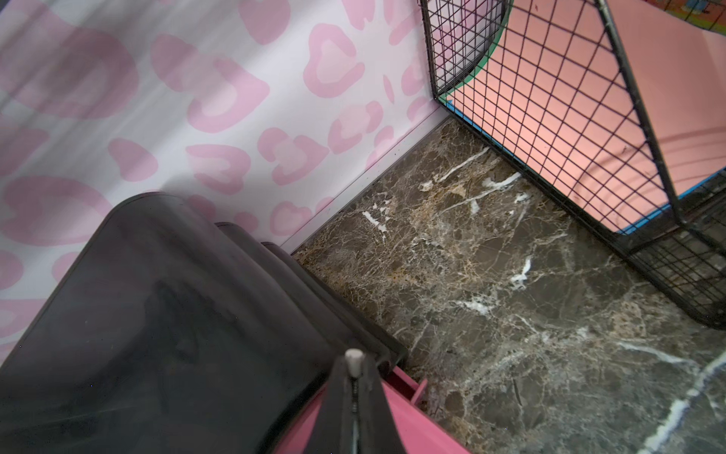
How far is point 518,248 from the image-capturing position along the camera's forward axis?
0.24 m

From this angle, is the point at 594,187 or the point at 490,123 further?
the point at 490,123

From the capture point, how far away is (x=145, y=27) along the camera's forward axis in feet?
0.55

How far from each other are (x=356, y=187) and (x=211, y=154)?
169 millimetres

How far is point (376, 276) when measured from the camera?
28.6 centimetres

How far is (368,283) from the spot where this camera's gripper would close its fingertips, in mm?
191

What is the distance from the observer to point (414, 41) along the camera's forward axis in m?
0.27

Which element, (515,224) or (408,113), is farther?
(408,113)

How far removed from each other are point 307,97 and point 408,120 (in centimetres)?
14.3

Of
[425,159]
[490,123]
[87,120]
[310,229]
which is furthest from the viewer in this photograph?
[310,229]

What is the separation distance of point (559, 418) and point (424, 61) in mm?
332

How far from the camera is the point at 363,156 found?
0.34 metres

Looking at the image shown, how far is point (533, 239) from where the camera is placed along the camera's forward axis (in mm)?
236

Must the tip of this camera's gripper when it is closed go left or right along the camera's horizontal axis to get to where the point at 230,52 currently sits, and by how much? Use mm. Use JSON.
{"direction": "left", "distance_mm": 96}

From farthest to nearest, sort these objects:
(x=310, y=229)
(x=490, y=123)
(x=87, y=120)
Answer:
1. (x=310, y=229)
2. (x=490, y=123)
3. (x=87, y=120)

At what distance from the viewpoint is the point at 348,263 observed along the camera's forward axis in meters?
0.30

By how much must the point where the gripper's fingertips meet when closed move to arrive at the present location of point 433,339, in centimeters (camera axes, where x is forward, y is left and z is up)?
(14.6, -7.4, -5.0)

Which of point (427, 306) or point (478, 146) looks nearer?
point (427, 306)

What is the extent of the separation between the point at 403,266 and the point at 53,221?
0.32 metres

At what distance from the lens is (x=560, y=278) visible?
218 mm

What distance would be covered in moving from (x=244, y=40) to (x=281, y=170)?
0.395 ft

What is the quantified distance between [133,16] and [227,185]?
13.8cm

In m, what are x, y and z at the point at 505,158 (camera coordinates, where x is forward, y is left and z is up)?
(0.265, -0.157, 0.067)

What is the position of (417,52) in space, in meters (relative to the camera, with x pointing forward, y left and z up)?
(0.275, -0.068, 0.177)

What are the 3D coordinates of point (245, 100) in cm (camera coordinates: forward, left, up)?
(22.4, 9.6, 10.4)

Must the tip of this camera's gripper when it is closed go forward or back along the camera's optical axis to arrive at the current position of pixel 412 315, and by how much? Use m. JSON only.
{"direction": "forward", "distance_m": 0.161}

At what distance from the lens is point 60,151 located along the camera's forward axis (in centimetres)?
18.6
